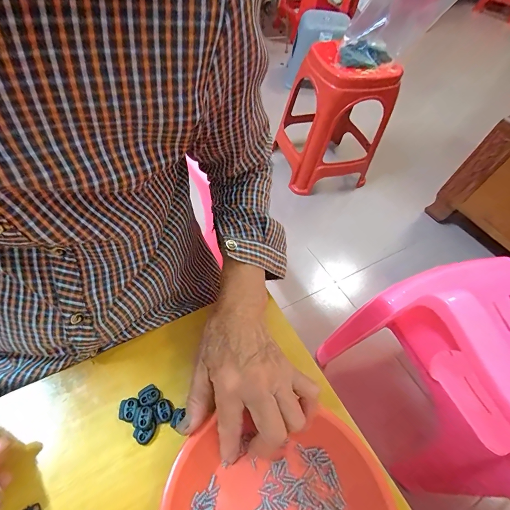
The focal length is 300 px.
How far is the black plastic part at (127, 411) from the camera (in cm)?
30.1
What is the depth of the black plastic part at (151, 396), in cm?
31.0
